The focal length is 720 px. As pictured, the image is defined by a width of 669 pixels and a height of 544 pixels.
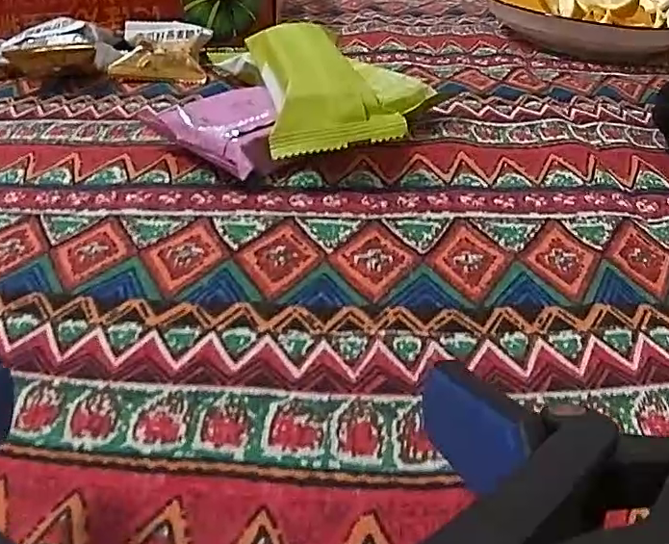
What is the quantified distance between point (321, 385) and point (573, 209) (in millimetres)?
148

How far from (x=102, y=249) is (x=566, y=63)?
359 millimetres

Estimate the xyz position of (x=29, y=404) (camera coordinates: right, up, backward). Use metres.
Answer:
(-0.085, -0.039, -0.189)

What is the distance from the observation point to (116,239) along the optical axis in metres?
0.265

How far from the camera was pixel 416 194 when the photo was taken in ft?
0.983

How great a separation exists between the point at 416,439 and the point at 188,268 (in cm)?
10.9

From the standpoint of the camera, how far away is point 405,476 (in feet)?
0.579

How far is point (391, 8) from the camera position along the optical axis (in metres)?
0.598

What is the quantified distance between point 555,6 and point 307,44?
0.243 m

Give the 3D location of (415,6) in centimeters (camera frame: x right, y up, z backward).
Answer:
(7.7, 23.3, -60.5)

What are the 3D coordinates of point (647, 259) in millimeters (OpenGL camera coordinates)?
(123, 2, -261)

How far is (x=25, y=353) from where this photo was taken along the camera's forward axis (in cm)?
20.7

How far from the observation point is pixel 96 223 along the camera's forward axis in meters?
0.274

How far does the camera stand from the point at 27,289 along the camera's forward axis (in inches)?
9.27

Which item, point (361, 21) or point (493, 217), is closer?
point (493, 217)

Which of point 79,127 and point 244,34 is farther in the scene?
point 244,34

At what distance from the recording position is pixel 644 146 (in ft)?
1.146

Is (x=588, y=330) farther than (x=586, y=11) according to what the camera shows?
No

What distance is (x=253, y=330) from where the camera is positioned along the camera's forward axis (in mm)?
223

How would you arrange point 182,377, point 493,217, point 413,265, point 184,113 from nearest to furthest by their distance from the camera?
1. point 182,377
2. point 413,265
3. point 493,217
4. point 184,113

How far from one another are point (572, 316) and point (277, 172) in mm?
148

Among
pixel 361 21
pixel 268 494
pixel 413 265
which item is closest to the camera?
pixel 268 494
